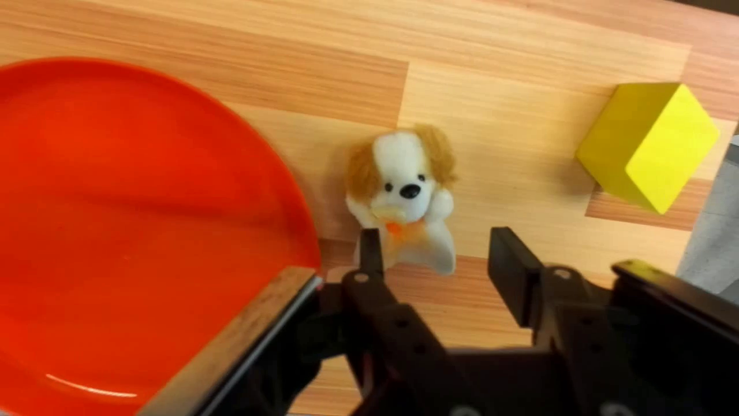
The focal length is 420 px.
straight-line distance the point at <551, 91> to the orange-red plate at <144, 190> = 19.9 centimeters
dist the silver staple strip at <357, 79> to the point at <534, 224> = Not found
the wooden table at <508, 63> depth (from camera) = 19.9 centimeters
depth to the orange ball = Not in the image
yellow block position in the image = <646, 144>
